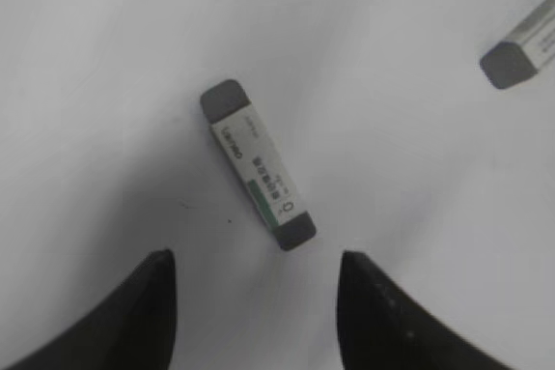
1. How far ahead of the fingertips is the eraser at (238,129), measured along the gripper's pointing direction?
57 millimeters forward.
